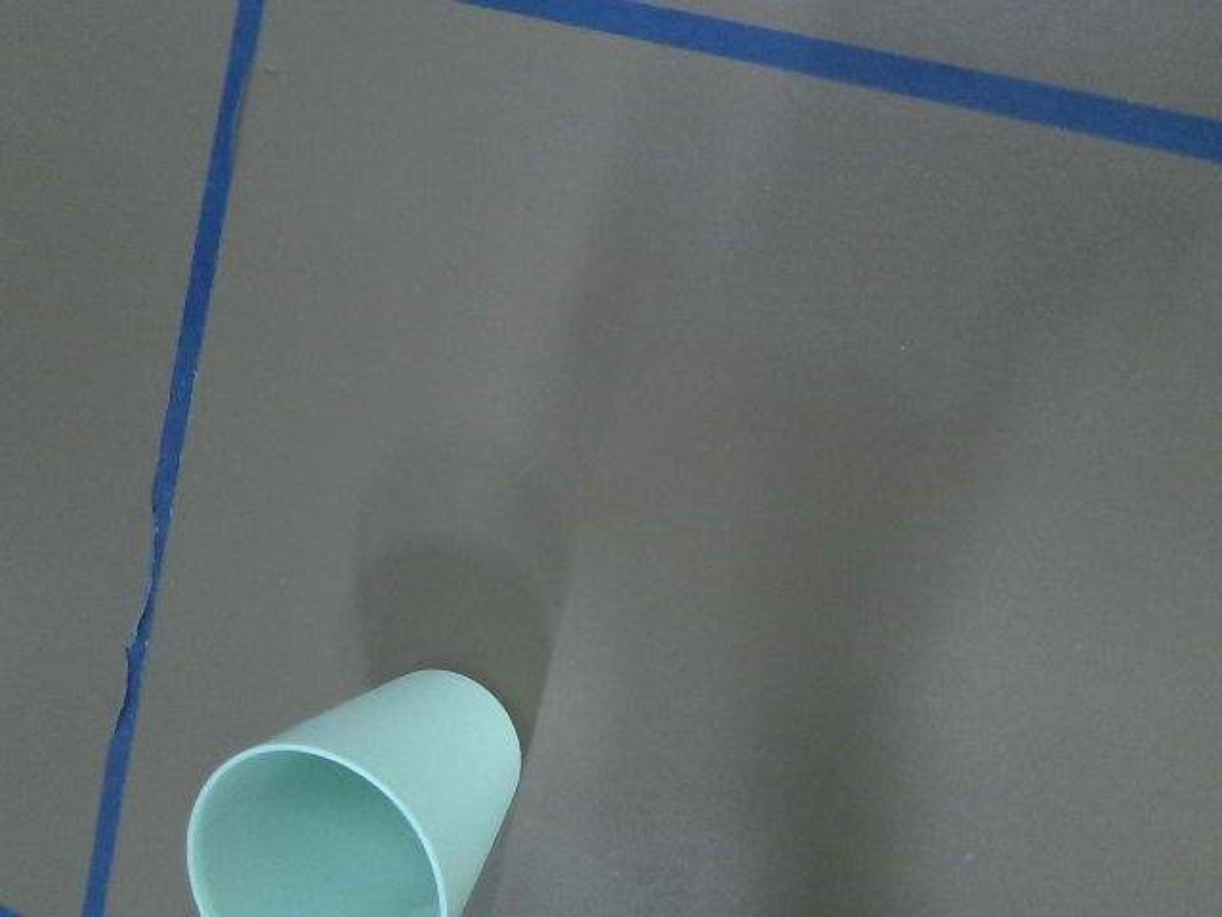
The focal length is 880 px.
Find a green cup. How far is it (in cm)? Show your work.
Pixel: (367, 812)
Endpoints: (201, 793), (512, 793)
Size in the image = 512 - 201 = 311 px
Physical size ~ 9.2 cm
Distance from the camera = focal length * physical size / size in the image = 880 * 9.2 / 311 = 26.0 cm
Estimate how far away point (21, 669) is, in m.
0.352
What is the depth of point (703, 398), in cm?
27.0
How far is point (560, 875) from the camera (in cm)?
30.2
